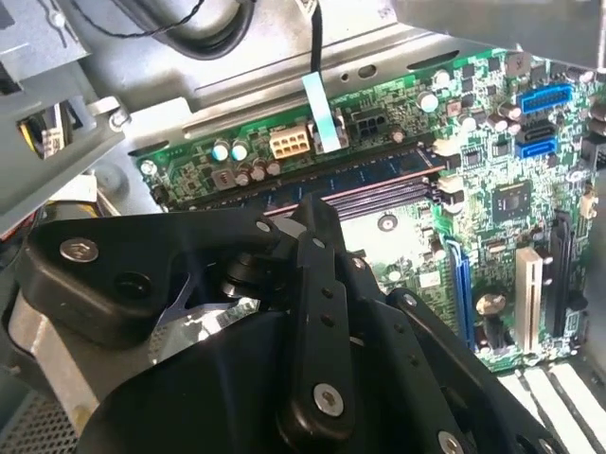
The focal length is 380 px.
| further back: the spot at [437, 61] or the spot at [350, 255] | The spot at [437, 61] |
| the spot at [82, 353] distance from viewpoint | 6.3 centimetres |
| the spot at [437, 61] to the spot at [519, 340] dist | 20.4 centimetres |
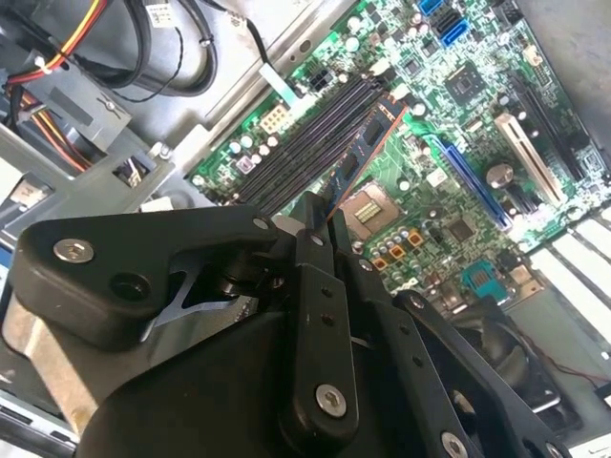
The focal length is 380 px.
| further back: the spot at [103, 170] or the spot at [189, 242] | The spot at [103, 170] |
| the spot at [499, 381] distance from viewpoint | 9.4 centimetres |
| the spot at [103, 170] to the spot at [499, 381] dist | 23.1 centimetres |
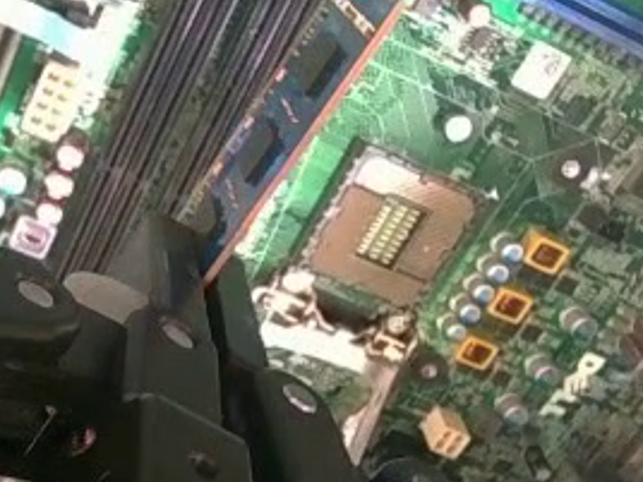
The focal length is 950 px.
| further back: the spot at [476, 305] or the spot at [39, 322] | The spot at [476, 305] |
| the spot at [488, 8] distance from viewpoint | 25.6 centimetres |
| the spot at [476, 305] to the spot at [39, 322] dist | 20.7 centimetres |
